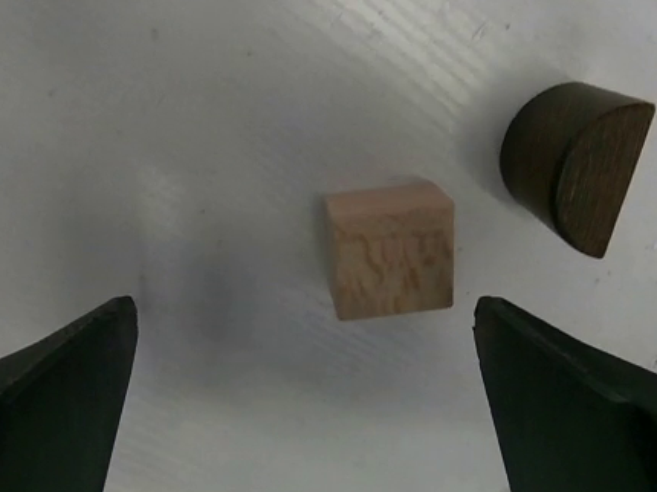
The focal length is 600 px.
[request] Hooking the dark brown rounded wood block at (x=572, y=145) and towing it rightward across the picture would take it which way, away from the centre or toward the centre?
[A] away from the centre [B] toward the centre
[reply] A
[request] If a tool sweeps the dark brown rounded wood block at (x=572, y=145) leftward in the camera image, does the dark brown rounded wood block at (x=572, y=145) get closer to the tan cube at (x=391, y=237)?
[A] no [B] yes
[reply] B
